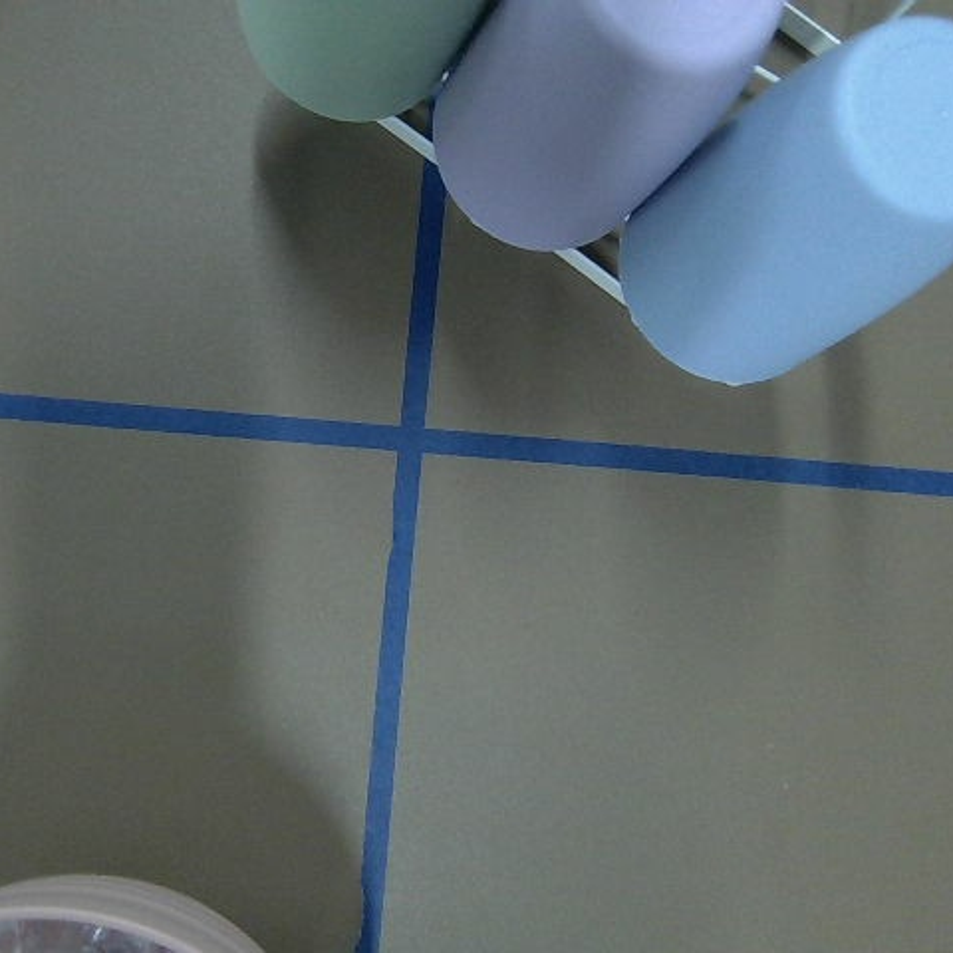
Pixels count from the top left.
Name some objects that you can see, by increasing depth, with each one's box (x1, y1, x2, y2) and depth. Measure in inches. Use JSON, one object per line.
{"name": "purple cup", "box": [435, 0, 782, 250], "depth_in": 9.7}
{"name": "green cup", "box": [238, 0, 488, 121], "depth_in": 10.8}

